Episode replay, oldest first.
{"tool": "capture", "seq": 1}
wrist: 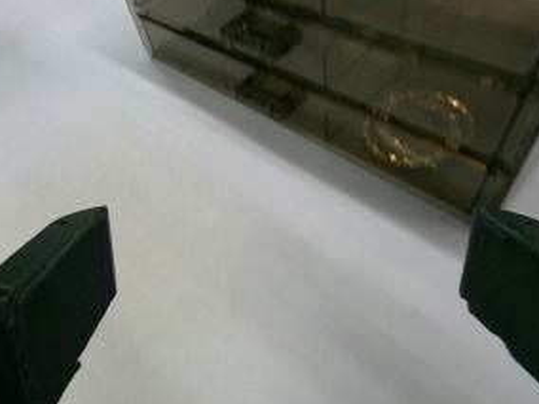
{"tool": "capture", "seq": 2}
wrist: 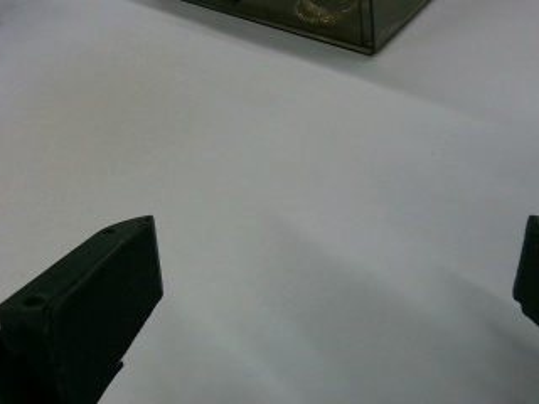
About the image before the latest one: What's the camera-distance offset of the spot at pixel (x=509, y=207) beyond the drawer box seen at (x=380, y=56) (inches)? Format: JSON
{"result_in": 1.1}
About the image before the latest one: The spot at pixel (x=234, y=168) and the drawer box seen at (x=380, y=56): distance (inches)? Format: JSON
{"result_in": 3.6}
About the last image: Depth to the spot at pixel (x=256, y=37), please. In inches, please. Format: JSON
{"result_in": 9.2}
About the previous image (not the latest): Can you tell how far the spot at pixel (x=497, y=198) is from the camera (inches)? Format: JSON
{"result_in": 6.1}
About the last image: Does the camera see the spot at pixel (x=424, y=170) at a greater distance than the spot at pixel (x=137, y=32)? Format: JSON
{"result": false}
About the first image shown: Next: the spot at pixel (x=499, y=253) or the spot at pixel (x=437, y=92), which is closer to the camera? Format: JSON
{"result": "spot at pixel (x=499, y=253)"}
